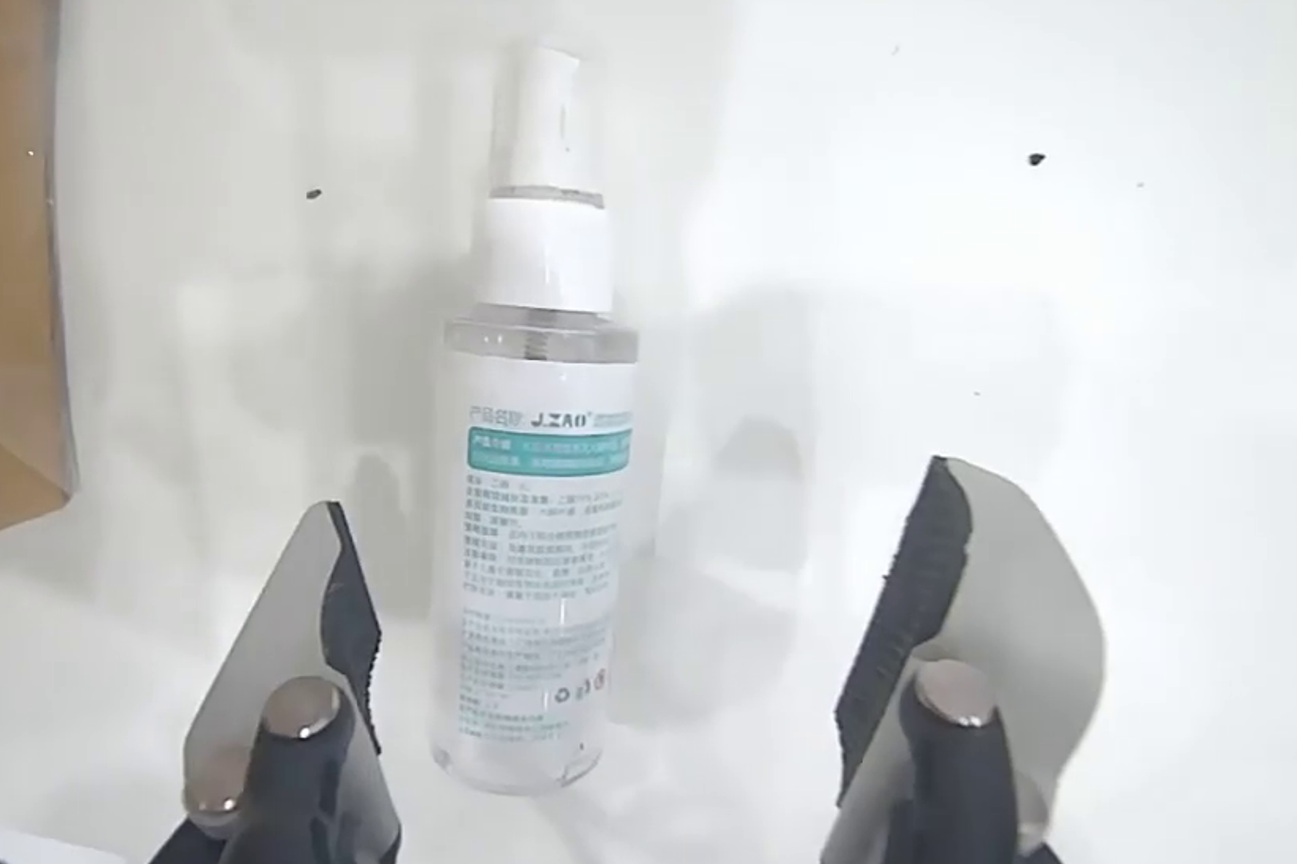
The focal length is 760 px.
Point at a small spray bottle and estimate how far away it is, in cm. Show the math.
Location: (537, 370)
Edge pixels: (511, 792), (558, 51)
Size in the image = √((558 − 511)² + (792 − 51)²) = 742 px
True size ≈ 14.6 cm
Depth = focal length × true size / size in the image = 760 × 14.6 / 742 = 15.0 cm
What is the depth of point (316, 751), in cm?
8.3
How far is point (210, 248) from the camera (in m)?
0.174
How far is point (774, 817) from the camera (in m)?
0.190
